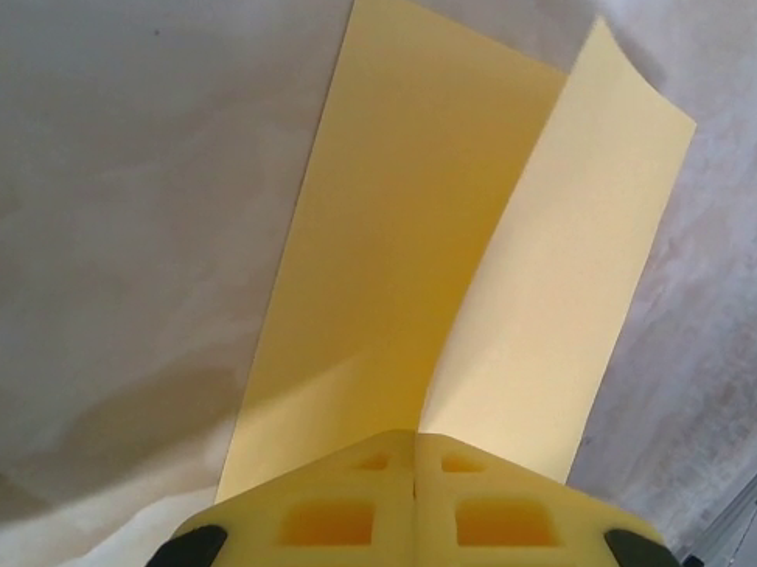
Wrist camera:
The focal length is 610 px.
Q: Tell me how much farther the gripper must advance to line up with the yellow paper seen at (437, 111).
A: 29 mm
